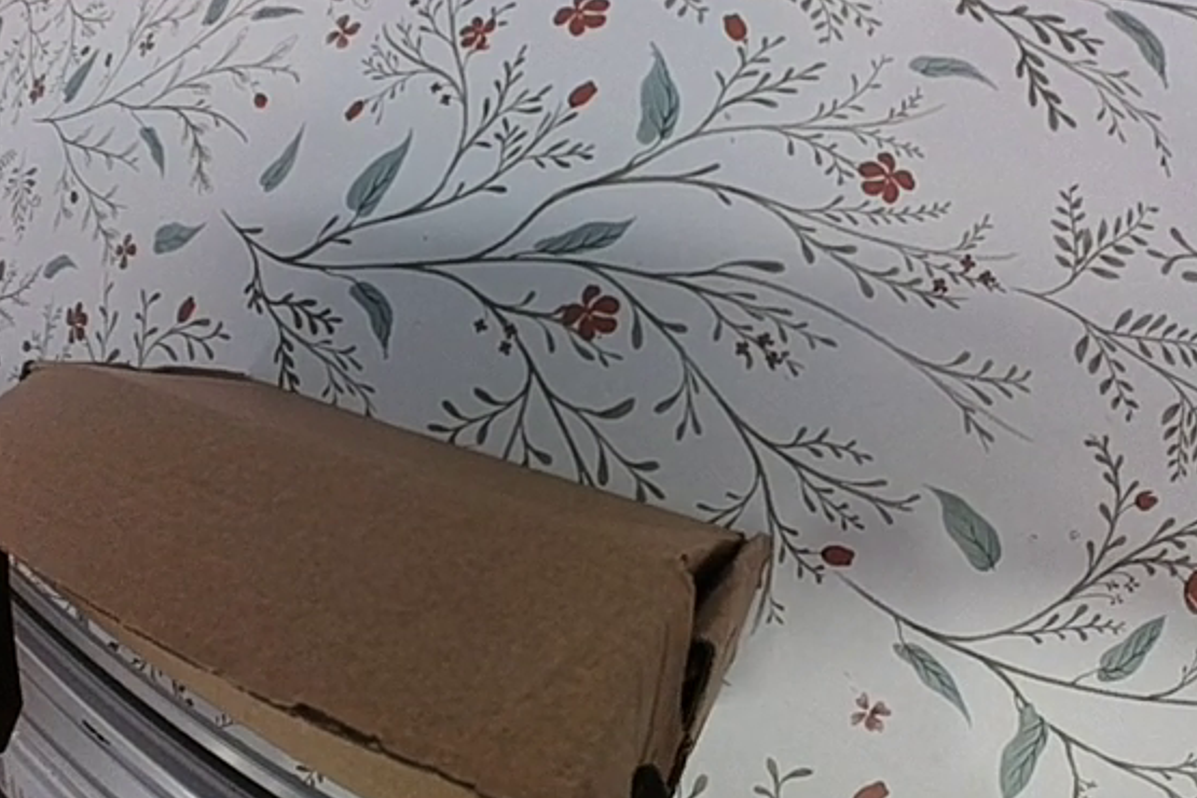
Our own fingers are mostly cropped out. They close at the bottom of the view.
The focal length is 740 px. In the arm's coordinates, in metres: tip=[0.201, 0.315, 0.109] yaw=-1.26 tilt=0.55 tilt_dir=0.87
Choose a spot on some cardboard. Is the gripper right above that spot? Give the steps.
Cardboard: at (464, 630)
Where the gripper would land: (731, 621)
Error right in the picture ≈ -0.021 m
Error up in the picture ≈ 0.023 m
Picture right, in the arm's axes = (cos(yaw), sin(yaw)) = (cos(-1.26), sin(-1.26)) = (0.306, -0.952)
Picture up, in the arm's axes = (-sin(yaw), cos(yaw)) = (0.952, 0.306)
Move = error right × picture right + error up × picture up = -0.021 × (0.306, -0.952) + 0.023 × (0.952, 0.306) = (0.015, 0.027) m
Target = tip + move = (0.201, 0.315) + (0.015, 0.027) = (0.216, 0.342) m
Length of the move = √(0.015² + 0.027²) = 0.031 m
Lined up (within 0.02 m)? 0.031 ≥ 0.02, so no
